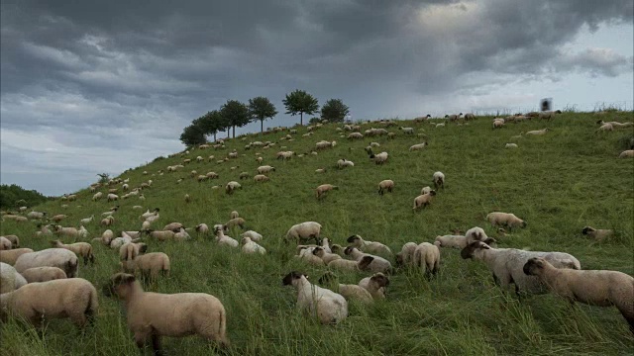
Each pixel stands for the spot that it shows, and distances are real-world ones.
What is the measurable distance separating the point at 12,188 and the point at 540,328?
55942 millimetres

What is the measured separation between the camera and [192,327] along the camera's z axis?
4789 millimetres

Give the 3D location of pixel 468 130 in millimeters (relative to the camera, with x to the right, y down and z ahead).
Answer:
(12109, -3851, 29594)

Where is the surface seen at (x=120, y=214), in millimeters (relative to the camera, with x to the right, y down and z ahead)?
(-12183, 2240, 22875)

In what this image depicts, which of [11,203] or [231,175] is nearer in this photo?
[231,175]

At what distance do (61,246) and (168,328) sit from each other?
808 centimetres

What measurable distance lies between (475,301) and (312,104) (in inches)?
2205

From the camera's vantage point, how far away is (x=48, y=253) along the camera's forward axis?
8.43 meters

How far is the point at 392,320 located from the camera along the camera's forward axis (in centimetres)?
504

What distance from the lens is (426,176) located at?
68.2ft

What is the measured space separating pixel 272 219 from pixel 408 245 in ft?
31.2

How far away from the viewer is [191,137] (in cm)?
7050

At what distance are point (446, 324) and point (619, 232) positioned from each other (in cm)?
941

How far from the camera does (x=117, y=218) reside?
70.2 feet

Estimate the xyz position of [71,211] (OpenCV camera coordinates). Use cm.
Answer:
(-1817, 246, 2736)

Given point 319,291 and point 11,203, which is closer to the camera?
point 319,291

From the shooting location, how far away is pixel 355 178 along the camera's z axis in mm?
22219

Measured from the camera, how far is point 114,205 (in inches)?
1042

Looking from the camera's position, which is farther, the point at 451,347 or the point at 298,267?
the point at 298,267

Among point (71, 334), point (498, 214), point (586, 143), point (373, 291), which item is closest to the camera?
point (71, 334)

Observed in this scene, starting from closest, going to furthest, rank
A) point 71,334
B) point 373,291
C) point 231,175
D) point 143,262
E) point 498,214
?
1. point 71,334
2. point 373,291
3. point 143,262
4. point 498,214
5. point 231,175

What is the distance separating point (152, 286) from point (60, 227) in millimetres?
12821

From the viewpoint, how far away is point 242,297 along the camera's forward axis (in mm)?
6438
